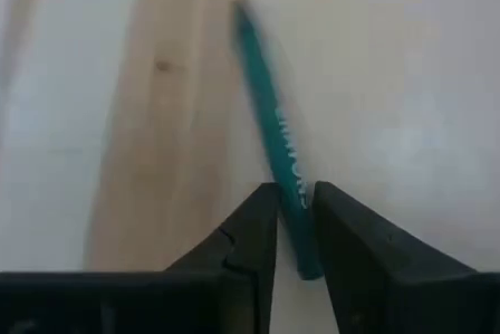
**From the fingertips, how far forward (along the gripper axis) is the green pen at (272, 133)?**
About 0.009 meters.

